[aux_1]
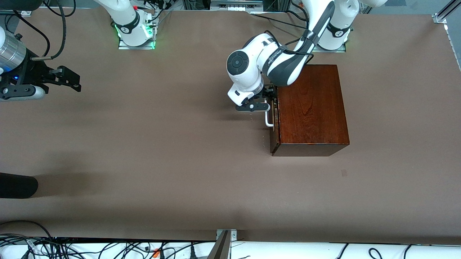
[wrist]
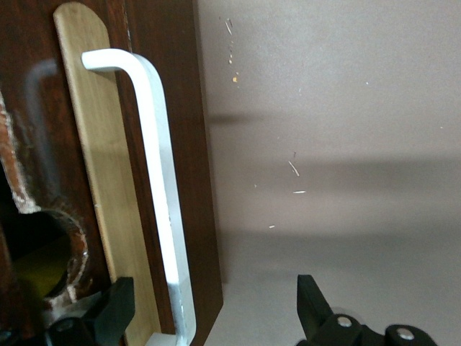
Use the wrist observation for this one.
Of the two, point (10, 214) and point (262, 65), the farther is point (262, 65).
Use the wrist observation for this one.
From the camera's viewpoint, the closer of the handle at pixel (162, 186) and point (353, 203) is the handle at pixel (162, 186).
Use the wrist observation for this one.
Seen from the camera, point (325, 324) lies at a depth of 10.4 centimetres.
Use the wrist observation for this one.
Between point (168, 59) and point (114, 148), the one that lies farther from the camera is point (168, 59).
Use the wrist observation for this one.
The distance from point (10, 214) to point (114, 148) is 6.5 centimetres.
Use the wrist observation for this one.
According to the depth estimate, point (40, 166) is 10.5 centimetres from the camera.
